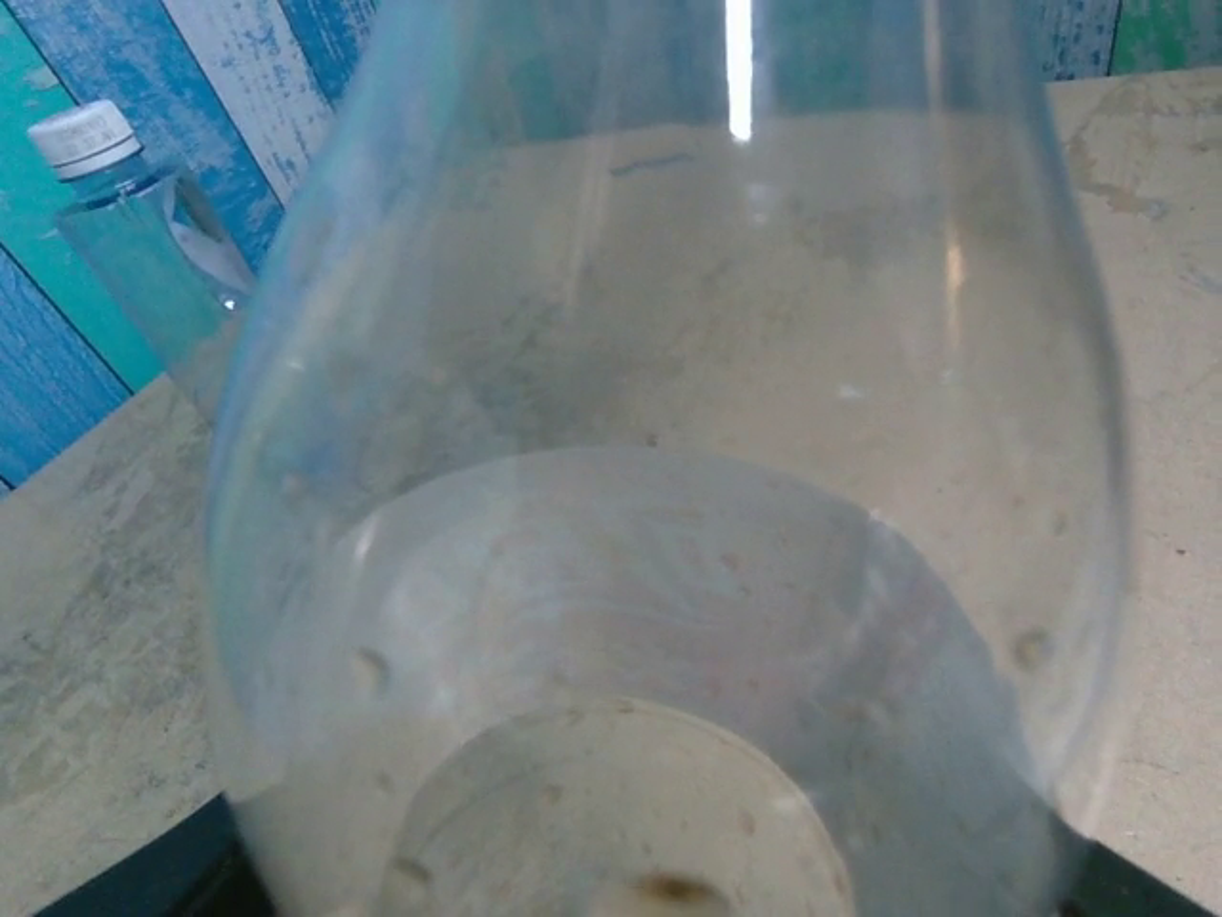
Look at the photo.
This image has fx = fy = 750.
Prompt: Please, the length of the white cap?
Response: 3.1 centimetres

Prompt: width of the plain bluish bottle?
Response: 5.2 centimetres

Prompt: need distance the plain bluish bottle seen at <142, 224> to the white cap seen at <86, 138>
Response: 3.3 centimetres

